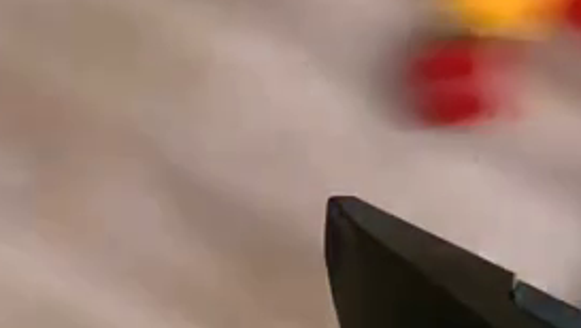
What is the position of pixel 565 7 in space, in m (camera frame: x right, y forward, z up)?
(0.106, 0.295, 0.063)

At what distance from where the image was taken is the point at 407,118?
1.002 feet

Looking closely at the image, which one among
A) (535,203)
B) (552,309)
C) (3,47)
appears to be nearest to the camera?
(552,309)

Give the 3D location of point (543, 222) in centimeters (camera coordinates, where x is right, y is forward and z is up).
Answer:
(10.8, 33.4, -2.5)

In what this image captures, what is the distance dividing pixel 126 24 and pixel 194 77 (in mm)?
35

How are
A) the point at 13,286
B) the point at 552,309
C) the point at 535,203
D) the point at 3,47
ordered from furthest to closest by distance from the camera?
the point at 535,203 → the point at 13,286 → the point at 3,47 → the point at 552,309

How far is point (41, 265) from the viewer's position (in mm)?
275

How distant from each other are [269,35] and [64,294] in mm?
137

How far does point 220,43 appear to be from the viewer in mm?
275

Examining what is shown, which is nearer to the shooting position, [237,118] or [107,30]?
[107,30]

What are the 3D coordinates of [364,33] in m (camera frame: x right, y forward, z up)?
(0.029, 0.291, 0.054)

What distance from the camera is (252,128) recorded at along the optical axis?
0.287 metres

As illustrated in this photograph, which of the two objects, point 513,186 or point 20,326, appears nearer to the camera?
point 20,326

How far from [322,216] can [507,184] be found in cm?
8.3

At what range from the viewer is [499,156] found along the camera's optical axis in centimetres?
32.1

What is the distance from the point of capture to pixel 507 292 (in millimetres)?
79

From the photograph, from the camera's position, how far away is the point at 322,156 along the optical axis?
0.298 m

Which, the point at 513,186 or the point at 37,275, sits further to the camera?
the point at 513,186

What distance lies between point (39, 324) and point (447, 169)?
18.6 cm

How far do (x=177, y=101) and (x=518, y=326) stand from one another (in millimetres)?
219

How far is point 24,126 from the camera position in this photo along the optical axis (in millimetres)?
261

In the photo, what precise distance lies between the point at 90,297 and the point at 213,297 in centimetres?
5.2

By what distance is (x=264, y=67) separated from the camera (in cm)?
28.3
